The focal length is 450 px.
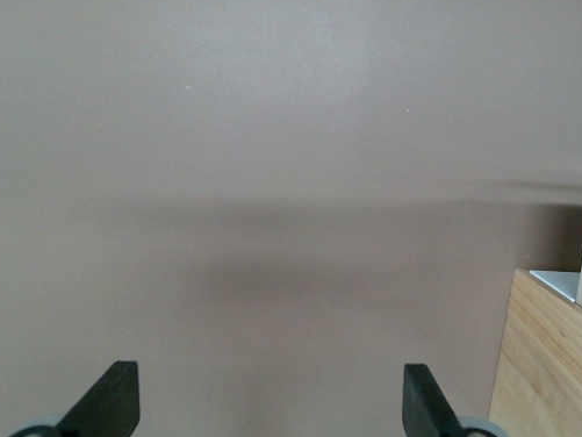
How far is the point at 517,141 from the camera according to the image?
1.882ft

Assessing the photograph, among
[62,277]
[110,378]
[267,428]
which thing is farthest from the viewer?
[267,428]

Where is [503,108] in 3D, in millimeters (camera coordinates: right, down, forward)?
(272, -140, 563)

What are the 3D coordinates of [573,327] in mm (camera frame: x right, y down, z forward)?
(311, 120, 490)

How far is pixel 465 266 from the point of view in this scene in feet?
2.023

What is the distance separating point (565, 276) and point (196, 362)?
0.521 metres

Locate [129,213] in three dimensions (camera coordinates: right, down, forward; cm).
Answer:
(-21.2, -0.7, 59.5)

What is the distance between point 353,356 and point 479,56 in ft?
1.431

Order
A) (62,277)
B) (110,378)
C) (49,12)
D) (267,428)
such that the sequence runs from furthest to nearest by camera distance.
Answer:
(267,428) > (62,277) > (49,12) > (110,378)

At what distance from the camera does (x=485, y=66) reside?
54.9cm

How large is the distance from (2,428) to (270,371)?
0.403 meters

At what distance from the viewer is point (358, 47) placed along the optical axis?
0.543m

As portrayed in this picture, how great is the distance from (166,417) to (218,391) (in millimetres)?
90

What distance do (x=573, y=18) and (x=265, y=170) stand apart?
0.426 metres

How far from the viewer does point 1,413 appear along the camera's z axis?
0.670 m

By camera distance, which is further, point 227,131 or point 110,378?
point 227,131

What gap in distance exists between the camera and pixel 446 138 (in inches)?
22.52

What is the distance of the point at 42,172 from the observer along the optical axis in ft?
1.906

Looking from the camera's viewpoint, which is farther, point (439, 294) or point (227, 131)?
point (439, 294)

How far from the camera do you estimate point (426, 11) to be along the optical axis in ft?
1.747

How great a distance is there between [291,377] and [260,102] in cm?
38.8

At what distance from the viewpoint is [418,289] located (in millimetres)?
624

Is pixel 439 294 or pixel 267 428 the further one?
pixel 267 428
